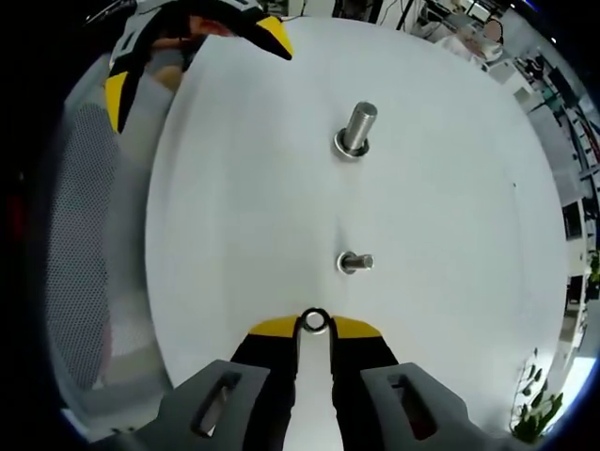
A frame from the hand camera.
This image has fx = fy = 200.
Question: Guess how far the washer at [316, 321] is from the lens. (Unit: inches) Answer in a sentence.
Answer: The z-distance from the camera to the washer at [316, 321] is 4.9 in.

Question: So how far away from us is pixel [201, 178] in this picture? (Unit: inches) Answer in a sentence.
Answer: Seen from the camera, pixel [201, 178] lies at a depth of 7.4 in.

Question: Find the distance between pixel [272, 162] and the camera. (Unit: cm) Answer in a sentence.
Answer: From the lens, pixel [272, 162] is about 19.2 cm away.

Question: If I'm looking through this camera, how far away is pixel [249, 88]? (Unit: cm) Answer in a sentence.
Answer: In this image, the depth of pixel [249, 88] is roughly 21.4 cm.

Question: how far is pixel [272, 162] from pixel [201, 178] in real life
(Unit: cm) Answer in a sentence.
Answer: distance from pixel [201, 178] to pixel [272, 162] is roughly 7.7 cm

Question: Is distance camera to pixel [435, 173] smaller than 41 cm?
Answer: yes

